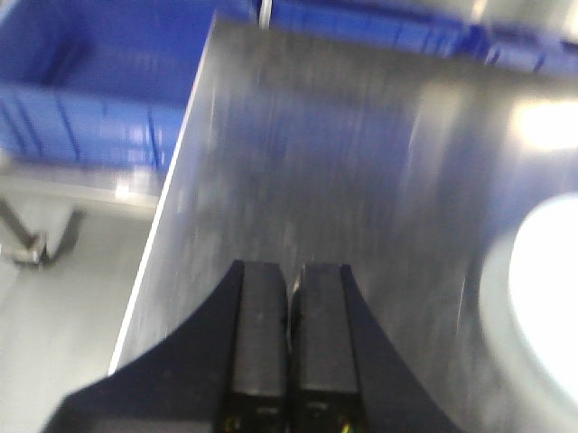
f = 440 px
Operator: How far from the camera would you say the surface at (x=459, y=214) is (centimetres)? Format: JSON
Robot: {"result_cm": 35.4}
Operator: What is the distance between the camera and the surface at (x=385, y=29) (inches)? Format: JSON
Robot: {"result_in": 33.8}
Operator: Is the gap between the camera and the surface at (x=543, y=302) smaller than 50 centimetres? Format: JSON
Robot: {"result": true}
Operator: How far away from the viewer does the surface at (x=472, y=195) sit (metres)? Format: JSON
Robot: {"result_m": 0.366}
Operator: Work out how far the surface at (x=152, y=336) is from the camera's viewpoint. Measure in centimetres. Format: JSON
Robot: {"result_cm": 27.0}
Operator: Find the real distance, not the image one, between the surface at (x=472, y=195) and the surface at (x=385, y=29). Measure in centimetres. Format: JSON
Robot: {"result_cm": 58.6}
